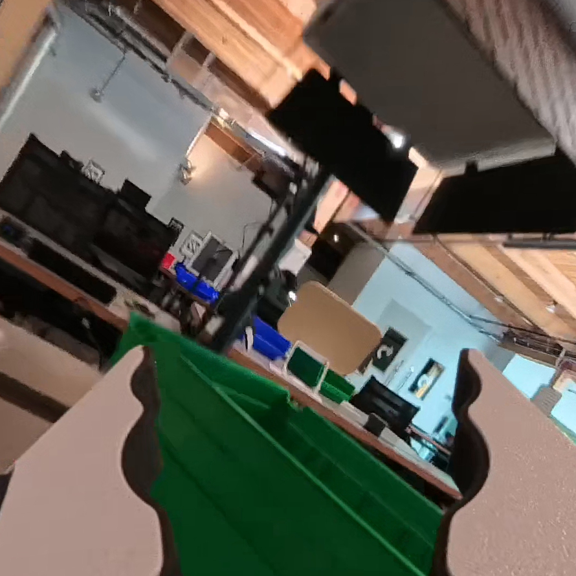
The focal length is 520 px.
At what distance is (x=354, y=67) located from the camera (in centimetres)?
54.3

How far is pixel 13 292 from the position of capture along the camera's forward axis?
5.445ft

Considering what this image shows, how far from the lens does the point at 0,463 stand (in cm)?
29.0

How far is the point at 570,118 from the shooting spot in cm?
33.1

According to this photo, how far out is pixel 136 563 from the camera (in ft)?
0.222

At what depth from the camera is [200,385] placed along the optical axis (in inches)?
12.17
